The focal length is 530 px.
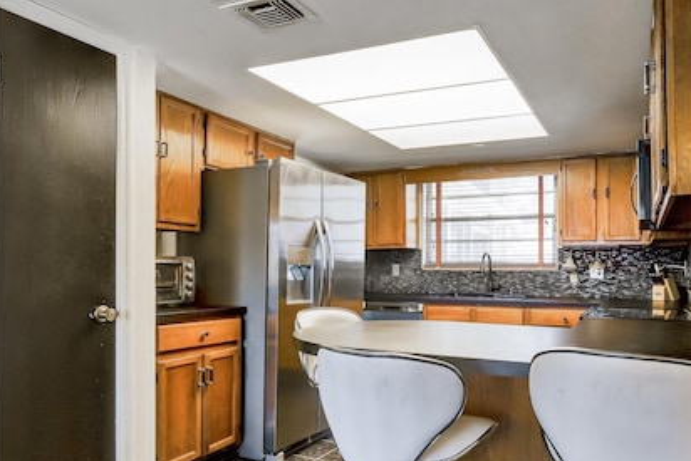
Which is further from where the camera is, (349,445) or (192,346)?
(192,346)

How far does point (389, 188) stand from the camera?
195 inches

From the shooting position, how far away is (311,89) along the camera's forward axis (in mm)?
2968

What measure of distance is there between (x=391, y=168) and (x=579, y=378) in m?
4.03

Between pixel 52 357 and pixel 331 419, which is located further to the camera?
pixel 52 357

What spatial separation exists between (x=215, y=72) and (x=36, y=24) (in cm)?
77

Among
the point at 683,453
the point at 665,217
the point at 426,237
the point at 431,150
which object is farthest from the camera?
the point at 426,237

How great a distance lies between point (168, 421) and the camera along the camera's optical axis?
9.09 feet

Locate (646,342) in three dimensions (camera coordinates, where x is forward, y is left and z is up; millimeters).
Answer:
(1511, -941, -351)

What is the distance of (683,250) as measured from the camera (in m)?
4.06

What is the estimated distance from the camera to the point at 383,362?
3.95 ft

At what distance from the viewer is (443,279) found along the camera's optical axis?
16.0ft

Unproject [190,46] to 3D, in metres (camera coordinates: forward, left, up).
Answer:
(2.49, 0.66, 0.80)

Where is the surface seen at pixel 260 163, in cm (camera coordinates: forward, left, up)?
(329, 49, 39)

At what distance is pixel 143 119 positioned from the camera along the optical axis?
8.62ft

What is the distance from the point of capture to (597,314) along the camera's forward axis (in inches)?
109

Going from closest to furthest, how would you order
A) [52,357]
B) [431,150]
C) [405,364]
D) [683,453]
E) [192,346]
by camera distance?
1. [683,453]
2. [405,364]
3. [52,357]
4. [192,346]
5. [431,150]

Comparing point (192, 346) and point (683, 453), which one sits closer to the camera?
point (683, 453)

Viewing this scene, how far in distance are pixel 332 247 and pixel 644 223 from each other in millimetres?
1946

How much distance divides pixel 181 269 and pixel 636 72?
2764 millimetres

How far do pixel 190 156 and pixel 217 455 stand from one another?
1.75m

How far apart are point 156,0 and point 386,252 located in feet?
11.4

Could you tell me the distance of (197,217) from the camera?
3410 millimetres
